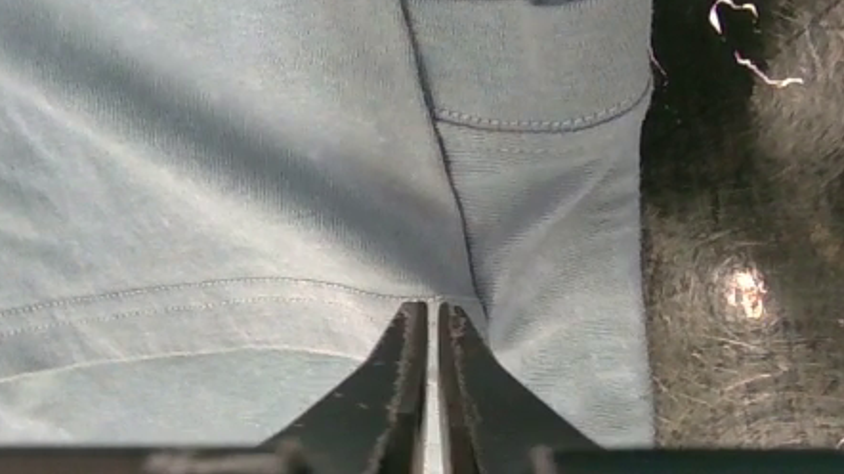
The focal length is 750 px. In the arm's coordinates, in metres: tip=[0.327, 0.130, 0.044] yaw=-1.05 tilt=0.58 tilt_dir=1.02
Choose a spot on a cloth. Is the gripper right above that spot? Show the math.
Cloth: at (222, 60)
Spot straight below the gripper: (465, 272)
Gap right in the image ≈ -0.057 m
Gap up in the image ≈ 0.047 m
Image right, in the arm's axes = (cos(yaw), sin(yaw)) = (cos(-1.05), sin(-1.05)) = (0.498, -0.867)
Image up, in the arm's axes = (-sin(yaw), cos(yaw)) = (0.867, 0.498)
Move = gap right · image right + gap up · image up = -0.057 · (0.498, -0.867) + 0.047 · (0.867, 0.498) = (0.012, 0.073) m
Target = tip + move = (0.327, 0.130) + (0.012, 0.073) = (0.339, 0.203) m
Distance to move = √(0.012² + 0.073²) = 0.074 m
Lined up (within 0.02 m)? 0.074 ≥ 0.02, so no
